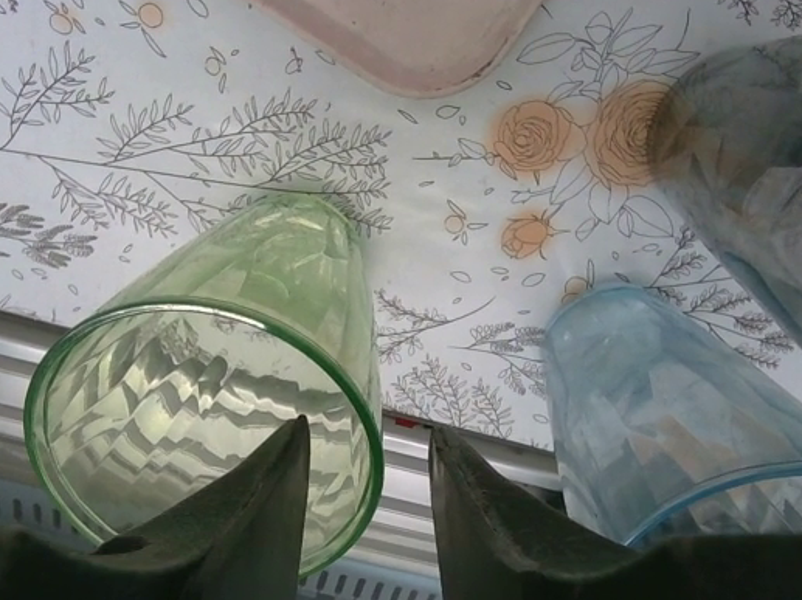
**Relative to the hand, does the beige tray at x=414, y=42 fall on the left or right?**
Right.

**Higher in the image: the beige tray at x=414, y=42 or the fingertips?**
The beige tray at x=414, y=42.

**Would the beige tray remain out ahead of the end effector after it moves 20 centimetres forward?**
No.

